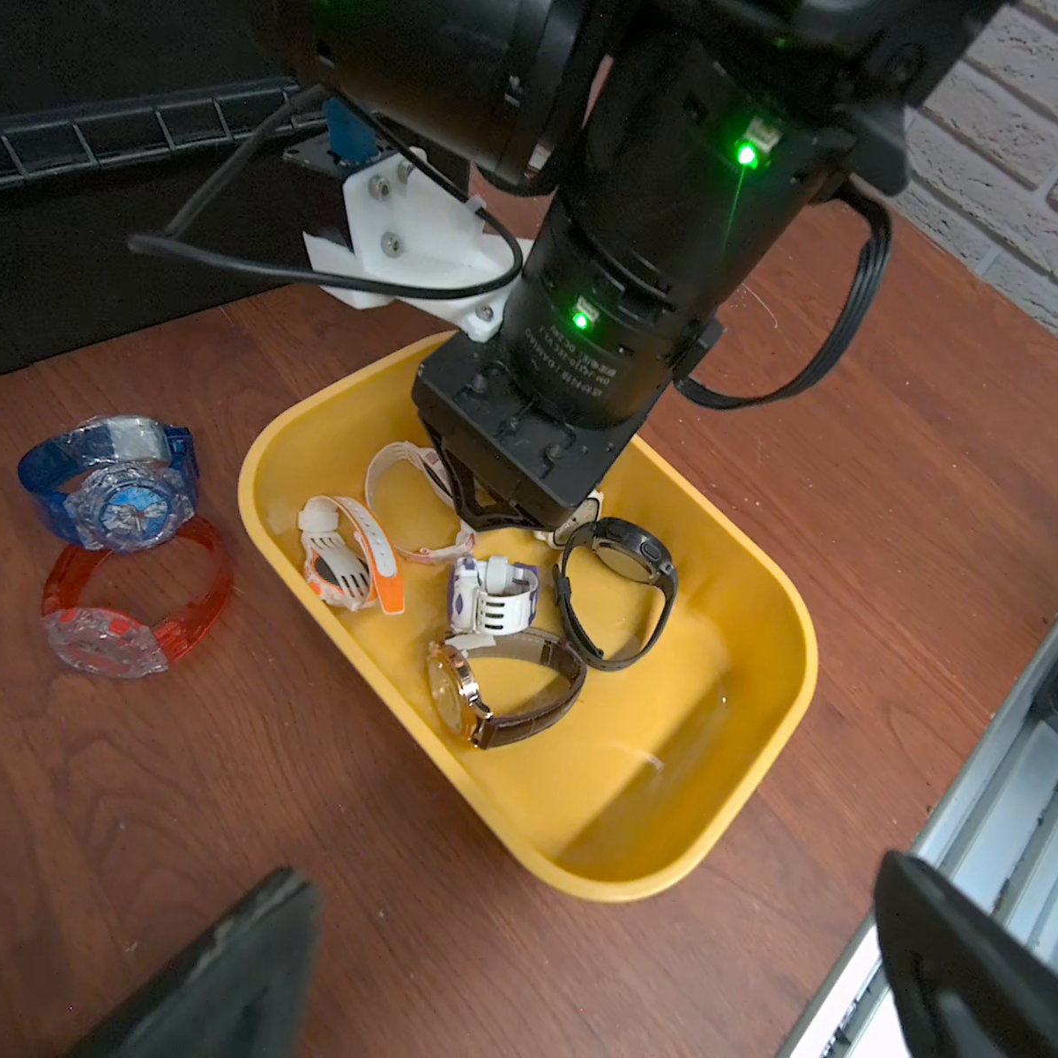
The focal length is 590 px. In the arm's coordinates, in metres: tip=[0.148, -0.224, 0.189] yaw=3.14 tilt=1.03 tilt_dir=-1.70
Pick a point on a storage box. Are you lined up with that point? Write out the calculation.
Storage box: pixel (630, 878)
Where the gripper would land if lowered straight down: (517, 905)
Error right in the image ≈ 0.034 m
Error up in the image ≈ 0.006 m
Image right, in the arm's axes = (cos(yaw), sin(yaw)) = (cos(3.14), sin(3.14)) = (-1.000, 0.002)
Image up, in the arm's axes = (-sin(yaw), cos(yaw)) = (-0.002, -1.000)
Move = error right · image right + error up · image up = 0.034 · (-1.000, 0.002) + 0.006 · (-0.002, -1.000) = (-0.034, -0.006) m
Target = tip + move = (0.148, -0.224) + (-0.034, -0.006) = (0.114, -0.230) m
Distance to move = √((-0.034)² + (-0.006)²) = 0.035 m
Lined up (within 0.02 m)? 0.035 ≥ 0.02, so no
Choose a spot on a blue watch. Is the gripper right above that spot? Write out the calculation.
Blue watch: pixel (121, 495)
Where the gripper would land if lowered straight down: (517, 905)
Error right in the image ≈ -0.178 m
Error up in the image ≈ 0.137 m
Image right, in the arm's axes = (cos(yaw), sin(yaw)) = (cos(3.14), sin(3.14)) = (-1.000, 0.002)
Image up, in the arm's axes = (-sin(yaw), cos(yaw)) = (-0.002, -1.000)
Move = error right · image right + error up · image up = -0.178 · (-1.000, 0.002) + 0.137 · (-0.002, -1.000) = (0.178, -0.137) m
Target = tip + move = (0.148, -0.224) + (0.178, -0.137) = (0.326, -0.361) m
Distance to move = √(0.178² + (-0.137)²) = 0.225 m
Lined up (within 0.02 m)? 0.225 ≥ 0.02, so no
